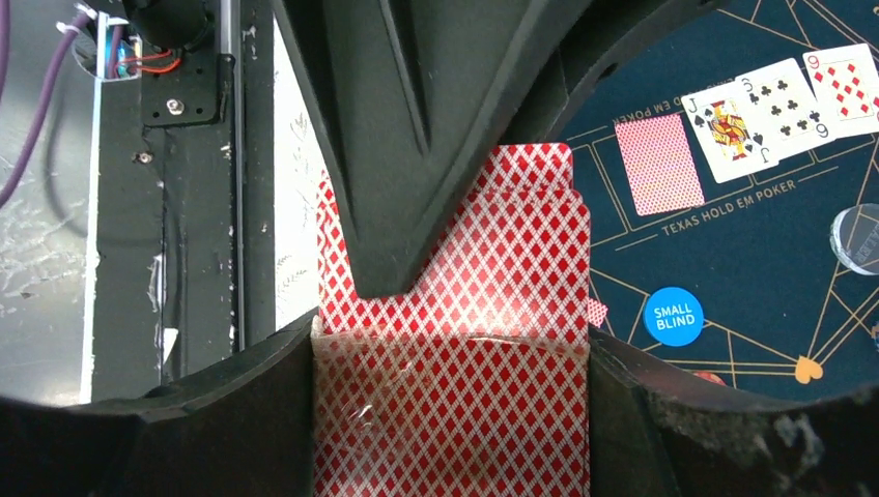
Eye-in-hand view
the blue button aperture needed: 5.1 centimeters
